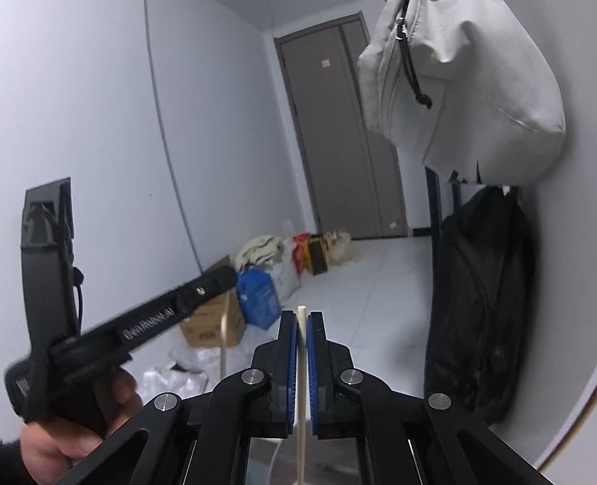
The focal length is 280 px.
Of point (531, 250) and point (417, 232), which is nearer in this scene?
point (531, 250)

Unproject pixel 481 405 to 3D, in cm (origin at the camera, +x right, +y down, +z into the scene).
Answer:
(29.2, 26.1, 32.6)

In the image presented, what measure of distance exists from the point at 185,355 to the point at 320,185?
73.90 inches

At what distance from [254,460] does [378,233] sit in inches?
90.37

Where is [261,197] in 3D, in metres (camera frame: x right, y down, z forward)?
(-0.268, -0.324, 2.010)

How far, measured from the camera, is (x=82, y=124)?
0.82 metres

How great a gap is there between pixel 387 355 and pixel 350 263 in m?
1.03

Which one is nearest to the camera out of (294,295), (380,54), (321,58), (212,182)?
(380,54)

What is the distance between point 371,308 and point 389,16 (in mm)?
1439

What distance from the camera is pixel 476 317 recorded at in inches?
11.52

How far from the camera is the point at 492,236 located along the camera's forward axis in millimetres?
308

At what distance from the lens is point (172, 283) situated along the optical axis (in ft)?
4.08

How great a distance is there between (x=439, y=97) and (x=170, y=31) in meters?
1.72

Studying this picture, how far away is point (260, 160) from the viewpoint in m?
2.04

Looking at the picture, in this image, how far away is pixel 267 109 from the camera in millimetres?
2156

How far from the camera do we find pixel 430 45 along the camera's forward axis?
0.18m

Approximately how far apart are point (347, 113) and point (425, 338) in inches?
73.24

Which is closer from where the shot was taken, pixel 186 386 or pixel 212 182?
pixel 186 386

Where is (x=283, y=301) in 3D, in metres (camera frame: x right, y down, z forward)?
(-0.089, 0.349, 1.656)

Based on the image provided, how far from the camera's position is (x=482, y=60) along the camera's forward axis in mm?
164

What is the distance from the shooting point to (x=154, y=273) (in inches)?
45.53

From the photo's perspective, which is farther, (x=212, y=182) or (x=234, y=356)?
(x=212, y=182)

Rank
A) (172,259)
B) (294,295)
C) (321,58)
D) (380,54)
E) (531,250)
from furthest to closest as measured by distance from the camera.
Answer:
(321,58) > (294,295) > (172,259) > (531,250) > (380,54)
